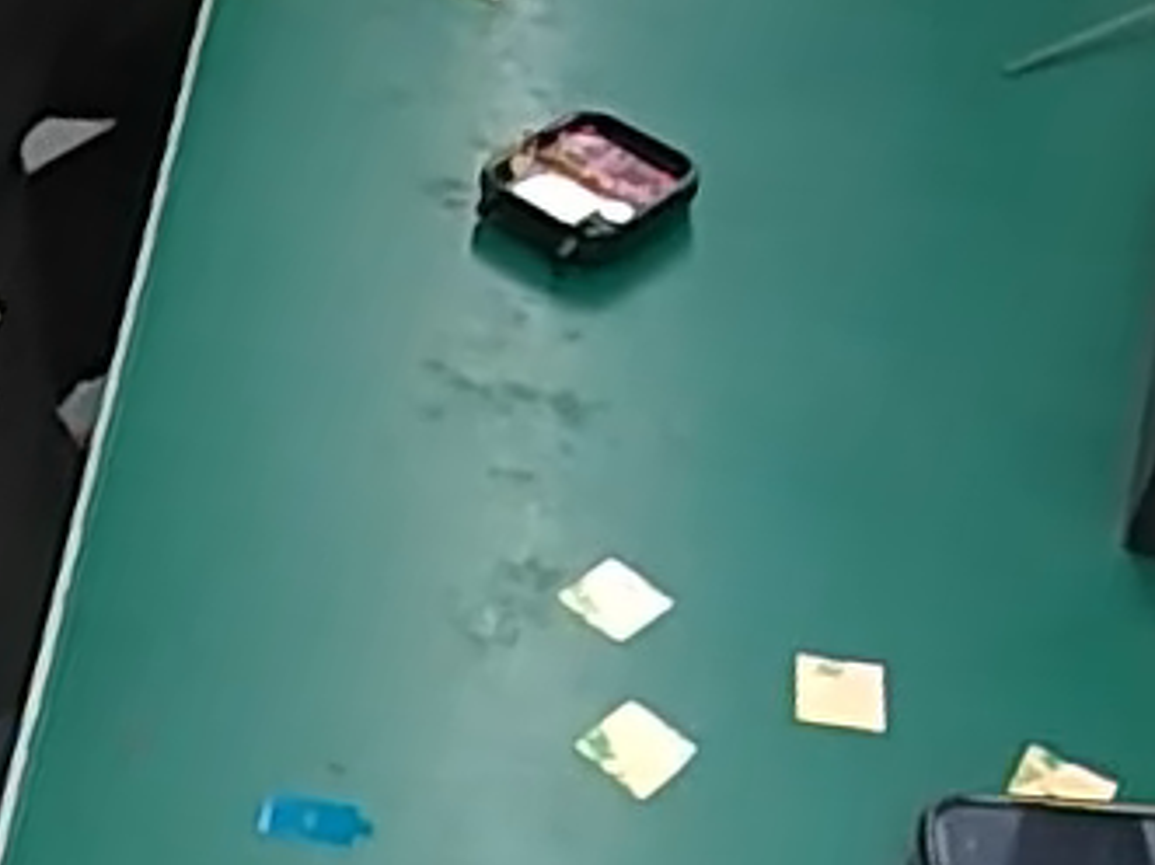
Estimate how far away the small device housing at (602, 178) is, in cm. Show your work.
Edges: (479, 188), (698, 188)
Actual size ≈ 4.9 cm
Size in the image = 698 - 479 = 219 px
Focal length ≈ 2050 px
Depth = focal length × actual size / size in the image = 2050 × 4.9 / 219 = 45.9 cm
